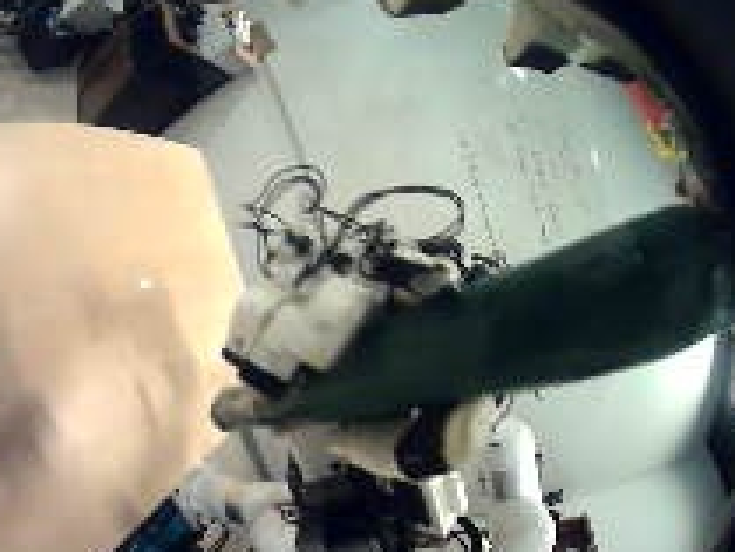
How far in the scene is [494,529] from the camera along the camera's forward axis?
0.21 m

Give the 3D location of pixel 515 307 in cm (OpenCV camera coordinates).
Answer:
(3.6, 0.5, 6.3)

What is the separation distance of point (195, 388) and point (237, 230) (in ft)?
2.98

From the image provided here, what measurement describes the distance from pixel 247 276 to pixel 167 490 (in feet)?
3.35

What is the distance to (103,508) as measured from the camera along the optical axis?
143 millimetres

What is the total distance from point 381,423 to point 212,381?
1.827 ft

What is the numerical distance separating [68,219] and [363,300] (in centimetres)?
50.8

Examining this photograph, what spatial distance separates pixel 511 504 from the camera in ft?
0.80

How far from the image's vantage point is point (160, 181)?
49.5cm

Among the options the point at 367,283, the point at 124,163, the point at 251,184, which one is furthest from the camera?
the point at 251,184

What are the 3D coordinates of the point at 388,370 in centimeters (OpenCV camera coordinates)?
(0.7, 2.6, 7.2)

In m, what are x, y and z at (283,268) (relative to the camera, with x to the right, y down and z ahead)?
(-0.041, -0.005, 0.128)

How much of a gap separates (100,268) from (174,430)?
1.084 ft

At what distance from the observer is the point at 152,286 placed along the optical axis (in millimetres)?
404

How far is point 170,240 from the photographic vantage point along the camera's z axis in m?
0.48

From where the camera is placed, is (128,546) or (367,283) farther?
(128,546)

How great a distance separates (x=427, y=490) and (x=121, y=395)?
463mm

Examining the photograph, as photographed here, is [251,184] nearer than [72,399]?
No

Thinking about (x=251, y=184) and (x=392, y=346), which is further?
(x=251, y=184)

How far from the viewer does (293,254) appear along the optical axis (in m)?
0.13

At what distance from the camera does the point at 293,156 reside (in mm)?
1116

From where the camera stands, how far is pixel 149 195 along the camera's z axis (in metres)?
0.46

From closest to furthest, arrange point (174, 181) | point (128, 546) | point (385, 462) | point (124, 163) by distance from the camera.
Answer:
point (385, 462) < point (128, 546) < point (124, 163) < point (174, 181)
